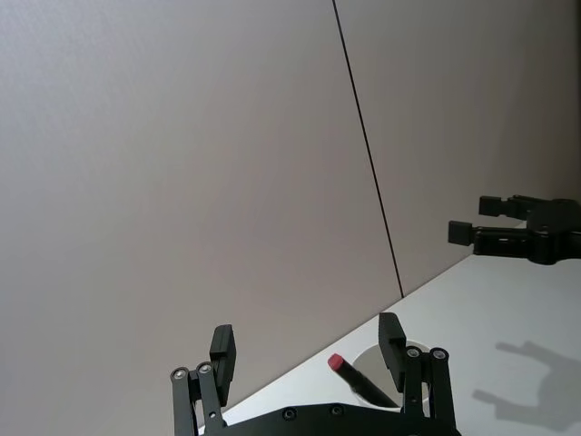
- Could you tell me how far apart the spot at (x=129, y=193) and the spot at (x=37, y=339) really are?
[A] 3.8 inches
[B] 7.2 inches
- [B] 7.2 inches
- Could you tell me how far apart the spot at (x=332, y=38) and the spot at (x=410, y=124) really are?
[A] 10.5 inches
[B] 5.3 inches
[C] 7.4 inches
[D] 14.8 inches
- [C] 7.4 inches
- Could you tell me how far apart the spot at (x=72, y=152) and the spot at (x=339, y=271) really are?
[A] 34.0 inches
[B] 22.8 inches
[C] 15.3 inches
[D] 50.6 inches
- [C] 15.3 inches
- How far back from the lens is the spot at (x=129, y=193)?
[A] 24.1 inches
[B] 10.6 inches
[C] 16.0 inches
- [C] 16.0 inches
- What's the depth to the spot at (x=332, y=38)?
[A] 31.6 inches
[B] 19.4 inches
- [B] 19.4 inches
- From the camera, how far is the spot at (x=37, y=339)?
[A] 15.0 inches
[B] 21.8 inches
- [A] 15.0 inches
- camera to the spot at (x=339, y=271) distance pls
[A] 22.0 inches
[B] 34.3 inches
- [A] 22.0 inches
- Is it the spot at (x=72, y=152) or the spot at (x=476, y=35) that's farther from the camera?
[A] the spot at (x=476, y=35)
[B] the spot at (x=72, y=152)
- [A] the spot at (x=476, y=35)
